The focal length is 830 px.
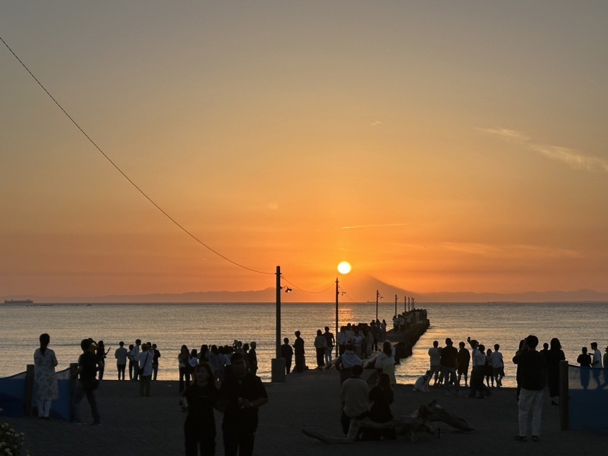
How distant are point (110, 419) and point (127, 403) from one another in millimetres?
3908

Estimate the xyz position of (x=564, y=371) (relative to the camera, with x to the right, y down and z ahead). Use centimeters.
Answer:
(536, 296, 1708)

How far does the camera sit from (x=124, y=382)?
30.6m

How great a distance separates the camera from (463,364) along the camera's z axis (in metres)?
28.6

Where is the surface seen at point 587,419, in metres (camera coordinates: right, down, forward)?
(5.70, 3.85, 16.69)

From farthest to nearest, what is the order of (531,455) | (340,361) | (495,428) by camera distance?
(340,361) > (495,428) > (531,455)

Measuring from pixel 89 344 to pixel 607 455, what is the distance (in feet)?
34.9

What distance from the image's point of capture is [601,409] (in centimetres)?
1641

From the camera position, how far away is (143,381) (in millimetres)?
25156

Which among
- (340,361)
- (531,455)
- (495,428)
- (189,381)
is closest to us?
(531,455)

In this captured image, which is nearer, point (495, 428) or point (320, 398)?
point (495, 428)

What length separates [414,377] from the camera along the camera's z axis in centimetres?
4738

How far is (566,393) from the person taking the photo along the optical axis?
16969mm

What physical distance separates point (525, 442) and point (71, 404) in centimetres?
965

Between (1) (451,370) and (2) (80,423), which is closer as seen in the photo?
(2) (80,423)

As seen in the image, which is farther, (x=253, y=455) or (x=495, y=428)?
(x=495, y=428)

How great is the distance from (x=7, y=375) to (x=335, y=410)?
46420mm

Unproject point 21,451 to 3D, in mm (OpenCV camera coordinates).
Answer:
(-4306, 3408, 12648)

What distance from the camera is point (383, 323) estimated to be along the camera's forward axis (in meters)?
69.2

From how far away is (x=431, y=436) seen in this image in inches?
638

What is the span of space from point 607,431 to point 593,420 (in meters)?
0.39

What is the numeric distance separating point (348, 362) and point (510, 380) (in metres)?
26.3

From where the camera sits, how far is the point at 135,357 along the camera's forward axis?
31.7 meters
